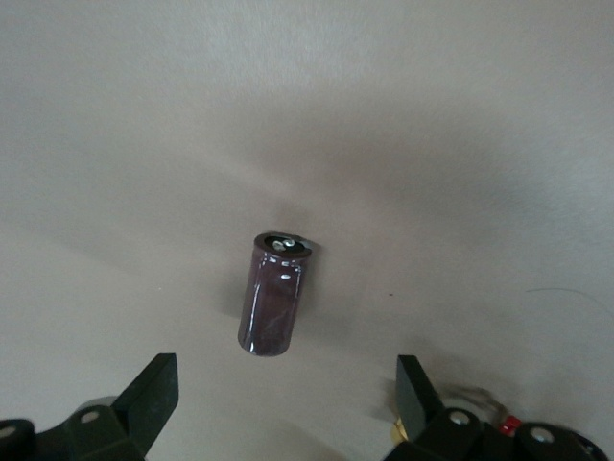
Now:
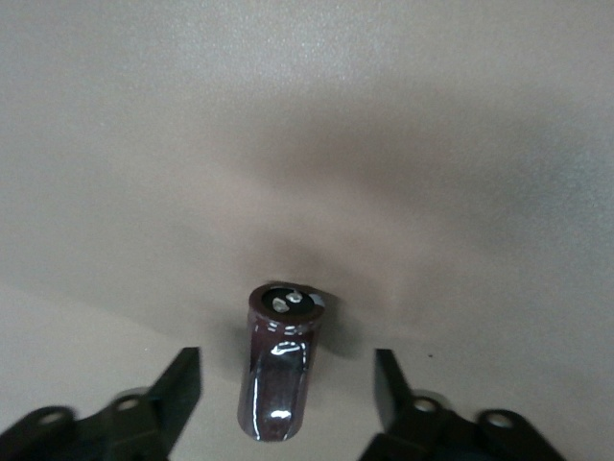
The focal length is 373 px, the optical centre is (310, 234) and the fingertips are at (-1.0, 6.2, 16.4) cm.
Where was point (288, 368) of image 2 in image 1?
[283, 295]
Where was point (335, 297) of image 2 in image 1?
[319, 245]
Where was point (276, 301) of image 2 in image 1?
[276, 243]
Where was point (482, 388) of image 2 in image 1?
[427, 320]
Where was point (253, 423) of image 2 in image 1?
[252, 339]
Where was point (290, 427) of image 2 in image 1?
[281, 344]
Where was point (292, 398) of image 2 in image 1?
[284, 320]
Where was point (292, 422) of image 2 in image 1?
[283, 340]
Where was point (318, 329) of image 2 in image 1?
[306, 266]
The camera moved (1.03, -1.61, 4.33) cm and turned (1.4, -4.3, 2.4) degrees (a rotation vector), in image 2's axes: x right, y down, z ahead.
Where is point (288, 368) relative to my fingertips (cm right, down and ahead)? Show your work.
In image 1: (283, 295)
Lens distortion: small
With the camera's turn undone = (283, 295) rotated by (-1.4, 4.3, -2.4) degrees = (314, 305)
Disparity in y = 305 - 368 = -63 px
Pixels from centre = 305 - 234 = 71 px
Depth = (focal length * move down - pixels from centre * move ahead) / disparity = (373 * (-1.61) - 71 * 4.33) / (-63) = (-600.53 - 307.43) / (-63) = -907.96 / (-63) = 14.4 cm
Right of the camera = (x - centre x) * depth / focal length = (288 - 310) * 14.4 / 373 = -0.8 cm
Down from the camera = (y - centre y) * depth / focal length = (368 - 234) * 14.4 / 373 = 5.2 cm
Offset = (right, down, depth) - fingertips = (-0.8, 5.2, 14.4) - (-1.0, 6.2, 16.4) = (0.2, -1.0, -2.0) cm
Is that point where the fingertips would close? maybe
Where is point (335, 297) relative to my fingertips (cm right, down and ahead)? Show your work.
In image 1: (319, 245)
Lens distortion: small
With the camera's turn undone = (319, 245) rotated by (-1.4, 4.3, -2.4) degrees = (348, 253)
Disparity in y = 253 - 297 = -44 px
Pixels from centre = 253 - 234 = 19 px
Depth = (focal length * move down - pixels from centre * move ahead) / disparity = (373 * (-1.61) - 19 * 4.33) / (-44) = (-600.53 - 82.27) / (-44) = -682.8 / (-44) = 15.5 cm
Right of the camera = (x - centre x) * depth / focal length = (335 - 310) * 15.5 / 373 = 1.0 cm
Down from the camera = (y - centre y) * depth / focal length = (297 - 234) * 15.5 / 373 = 2.6 cm
Offset = (right, down, depth) - fingertips = (1.0, 2.6, 15.5) - (-1.0, 6.2, 16.4) = (2.0, -3.6, -0.9) cm
Is that point where the fingertips would close? no
